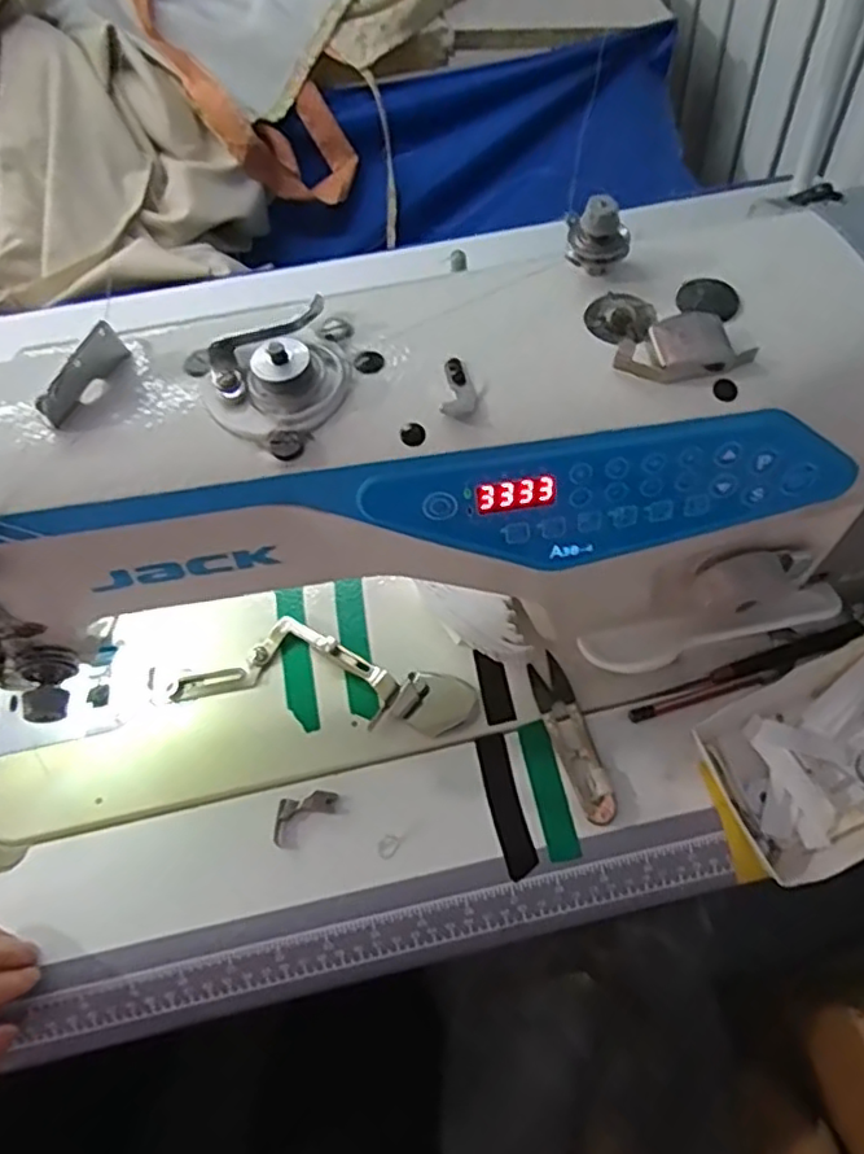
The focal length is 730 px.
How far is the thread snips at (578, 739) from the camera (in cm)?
42.8
